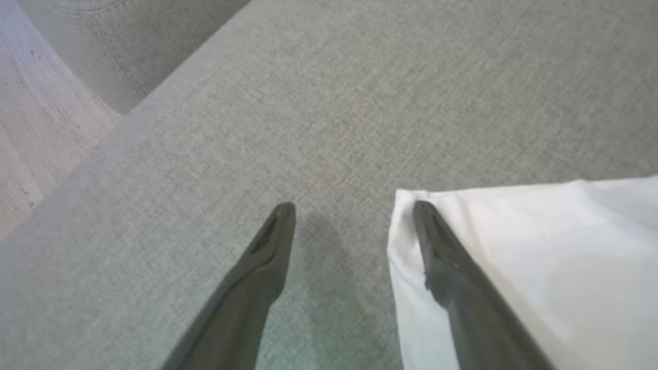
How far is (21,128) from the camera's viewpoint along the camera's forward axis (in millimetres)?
652

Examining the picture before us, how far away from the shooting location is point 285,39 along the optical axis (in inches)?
5.90

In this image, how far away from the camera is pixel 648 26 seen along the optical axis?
109mm

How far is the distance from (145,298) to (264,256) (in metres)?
0.071

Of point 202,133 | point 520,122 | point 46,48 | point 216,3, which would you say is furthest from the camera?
point 46,48

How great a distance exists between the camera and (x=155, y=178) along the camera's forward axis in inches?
5.48

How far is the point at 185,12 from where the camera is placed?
253mm

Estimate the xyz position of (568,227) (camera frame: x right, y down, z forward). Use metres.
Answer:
(0.076, 0.014, 0.089)

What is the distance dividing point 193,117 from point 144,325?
0.295 feet

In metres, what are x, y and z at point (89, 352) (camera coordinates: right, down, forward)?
(-0.091, 0.064, 0.118)

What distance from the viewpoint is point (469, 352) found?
6.3cm

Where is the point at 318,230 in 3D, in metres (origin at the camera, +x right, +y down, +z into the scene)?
(-0.004, 0.017, 0.112)

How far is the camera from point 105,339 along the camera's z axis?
0.118 m

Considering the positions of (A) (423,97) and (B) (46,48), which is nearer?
(A) (423,97)

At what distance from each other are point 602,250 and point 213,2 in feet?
1.002

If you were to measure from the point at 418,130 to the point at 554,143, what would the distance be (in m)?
0.049

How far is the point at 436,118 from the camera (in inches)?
4.57

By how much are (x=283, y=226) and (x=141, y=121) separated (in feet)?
0.373

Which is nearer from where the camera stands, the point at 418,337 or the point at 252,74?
the point at 418,337

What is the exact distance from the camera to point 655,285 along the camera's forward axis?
0.247 ft

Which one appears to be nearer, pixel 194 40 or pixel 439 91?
pixel 439 91

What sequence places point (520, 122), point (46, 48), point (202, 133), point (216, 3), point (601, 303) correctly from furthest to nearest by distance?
point (46, 48) → point (216, 3) → point (202, 133) → point (520, 122) → point (601, 303)
